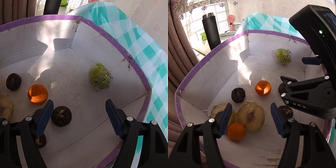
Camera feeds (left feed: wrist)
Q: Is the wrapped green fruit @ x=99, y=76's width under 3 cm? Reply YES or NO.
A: NO.
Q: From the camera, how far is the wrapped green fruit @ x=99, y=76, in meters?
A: 0.194 m.
